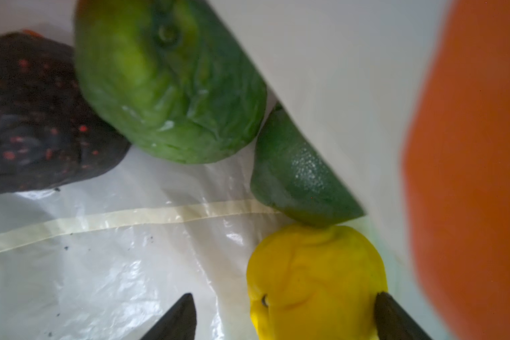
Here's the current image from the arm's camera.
Say whether the arm needs to shift left or right to align with the dark avocado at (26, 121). Left
If the hand keeps moving straight where it points, how far until the fingertips are level with the dark avocado? Report lengths in cm. 0.7 centimeters
How far away from the fingertips is the green fruit? Report lengths in cm. 8.9 centimeters
Could you tell me the side and height adjustment to line the gripper up with the yellow lemon? Report lengths in cm. 1.2 centimeters right / 0.3 centimeters up
In the wrist-mounted camera's frame, is an up or a down shift needed to point at the dark avocado? Up
